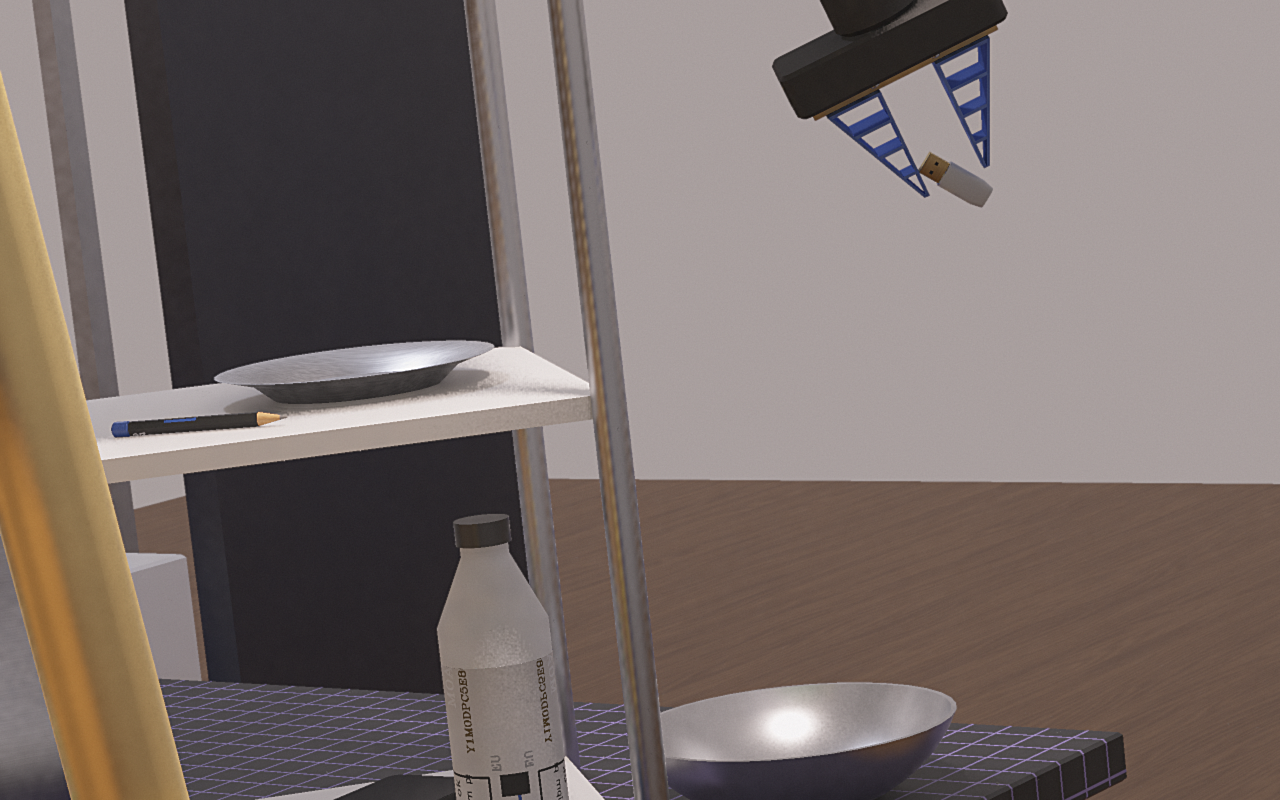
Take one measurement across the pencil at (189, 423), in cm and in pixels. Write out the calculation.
Real span ~ 9.7 cm
Edge pixels: (111, 430), (286, 416)
Apparent span = sqrt((286 - 111)**2 + (430 - 416)**2) = 176 px
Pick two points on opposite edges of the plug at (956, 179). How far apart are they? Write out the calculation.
Real span ~ 3.9 cm
Edge pixels: (923, 161), (987, 197)
Apparent span = sqrt((987 - 923)**2 + (197 - 161)**2) = 73 px
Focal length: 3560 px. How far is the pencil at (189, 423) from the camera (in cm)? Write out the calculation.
Distance = focal length * real span / apparent span = 3560 * 9.7 / 176 = 196.2 cm
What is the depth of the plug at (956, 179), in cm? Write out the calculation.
Distance = focal length * real span / apparent span = 3560 * 3.9 / 73 = 190.2 cm
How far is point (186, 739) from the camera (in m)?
2.386
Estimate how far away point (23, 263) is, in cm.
151.8
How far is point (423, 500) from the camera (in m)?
4.323
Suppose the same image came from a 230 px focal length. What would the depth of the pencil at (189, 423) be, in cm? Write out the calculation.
Distance = focal length * real span / apparent span = 230 * 9.7 / 176 = 12.7 cm
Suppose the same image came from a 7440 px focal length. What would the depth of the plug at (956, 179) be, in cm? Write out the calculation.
Distance = focal length * real span / apparent span = 7440 * 3.9 / 73 = 397.5 cm
